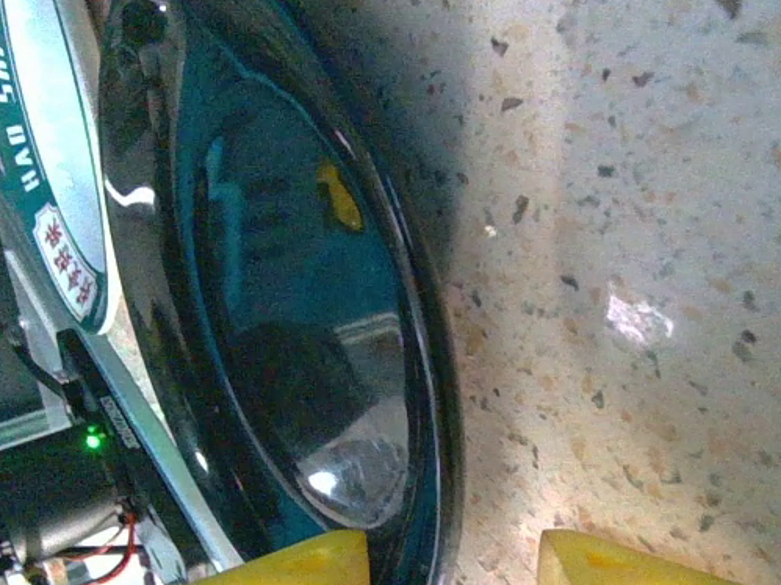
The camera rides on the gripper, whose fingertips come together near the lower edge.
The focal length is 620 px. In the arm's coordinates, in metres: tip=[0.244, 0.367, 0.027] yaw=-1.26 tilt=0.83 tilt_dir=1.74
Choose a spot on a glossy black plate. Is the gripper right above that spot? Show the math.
Glossy black plate: pixel (254, 265)
Spot straight below the gripper: (452, 560)
Error right in the image ≈ -0.074 m
Error up in the image ≈ 0.032 m
Image right, in the arm's axes = (cos(yaw), sin(yaw)) = (cos(-1.26), sin(-1.26)) = (0.306, -0.952)
Image up, in the arm's axes = (-sin(yaw), cos(yaw)) = (0.952, 0.306)
Move = error right · image right + error up · image up = -0.074 · (0.306, -0.952) + 0.032 · (0.952, 0.306) = (0.008, 0.080) m
Goal = tip + move = (0.244, 0.367) + (0.008, 0.080) = (0.252, 0.447) m
Distance to move = √(0.008² + 0.080²) = 0.080 m
Lined up (within 0.02 m)? 0.080 ≥ 0.02, so no
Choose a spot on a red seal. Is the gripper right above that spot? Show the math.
Red seal: pixel (64, 249)
Spot straight below the gripper: (452, 560)
Error right in the image ≈ -0.267 m
Error up in the image ≈ 0.007 m
Image right, in the arm's axes = (cos(yaw), sin(yaw)) = (cos(-1.26), sin(-1.26)) = (0.306, -0.952)
Image up, in the arm's axes = (-sin(yaw), cos(yaw)) = (0.952, 0.306)
Move = error right · image right + error up · image up = -0.267 · (0.306, -0.952) + 0.007 · (0.952, 0.306) = (-0.075, 0.256) m
Goal = tip + move = (0.244, 0.367) + (-0.075, 0.256) = (0.169, 0.623) m
Distance to move = √((-0.075)² + 0.256²) = 0.267 m
Lined up (within 0.02 m)? 0.267 ≥ 0.02, so no
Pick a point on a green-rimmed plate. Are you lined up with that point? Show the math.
Green-rimmed plate: pixel (27, 125)
Spot straight below the gripper: (452, 560)
Error right in the image ≈ -0.294 m
Error up in the image ≈ 0.061 m
Image right, in the arm's axes = (cos(yaw), sin(yaw)) = (cos(-1.26), sin(-1.26)) = (0.306, -0.952)
Image up, in the arm's axes = (-sin(yaw), cos(yaw)) = (0.952, 0.306)
Move = error right · image right + error up · image up = -0.294 · (0.306, -0.952) + 0.061 · (0.952, 0.306) = (-0.032, 0.299) m
Goal = tip + move = (0.244, 0.367) + (-0.032, 0.299) = (0.212, 0.666) m
Distance to move = √((-0.032)² + 0.299²) = 0.301 m
Lined up (within 0.02 m)? 0.301 ≥ 0.02, so no
